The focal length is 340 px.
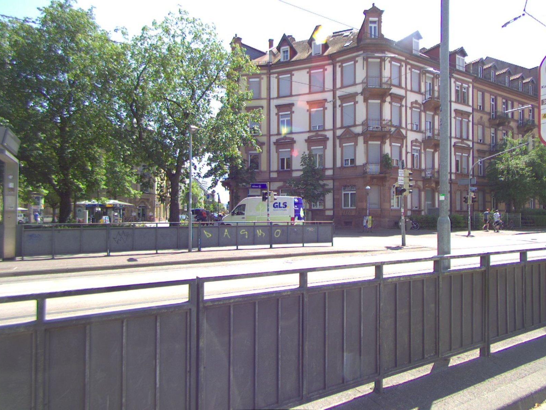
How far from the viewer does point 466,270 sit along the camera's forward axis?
837 cm

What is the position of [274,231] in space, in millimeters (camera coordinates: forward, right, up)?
(13242, 80, -1016)

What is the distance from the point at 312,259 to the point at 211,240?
3889 mm

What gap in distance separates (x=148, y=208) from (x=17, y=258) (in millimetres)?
59327

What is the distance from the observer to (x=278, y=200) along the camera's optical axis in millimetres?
21489

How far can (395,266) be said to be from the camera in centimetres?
889

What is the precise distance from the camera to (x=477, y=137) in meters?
38.2

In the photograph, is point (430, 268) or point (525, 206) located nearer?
point (430, 268)

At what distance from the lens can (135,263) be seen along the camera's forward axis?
29.3 feet

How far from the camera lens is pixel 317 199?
1285 inches

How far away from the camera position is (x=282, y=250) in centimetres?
1126

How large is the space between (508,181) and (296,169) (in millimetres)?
20906

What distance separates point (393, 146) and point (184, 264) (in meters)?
26.7

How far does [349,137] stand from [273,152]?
25.5ft

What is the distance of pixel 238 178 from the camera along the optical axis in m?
30.8

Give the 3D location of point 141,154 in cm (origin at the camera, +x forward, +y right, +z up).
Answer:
(1831, -713, 259)

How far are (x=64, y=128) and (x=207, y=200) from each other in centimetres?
1510

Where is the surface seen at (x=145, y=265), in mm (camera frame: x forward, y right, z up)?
(8880, -3352, -1536)

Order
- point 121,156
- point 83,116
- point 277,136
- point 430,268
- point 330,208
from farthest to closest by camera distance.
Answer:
point 277,136 > point 330,208 > point 121,156 > point 83,116 > point 430,268

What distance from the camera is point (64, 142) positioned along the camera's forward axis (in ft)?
56.4

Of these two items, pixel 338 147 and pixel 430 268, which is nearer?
pixel 430 268

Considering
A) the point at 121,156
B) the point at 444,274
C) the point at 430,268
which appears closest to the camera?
the point at 444,274

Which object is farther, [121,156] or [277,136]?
[277,136]
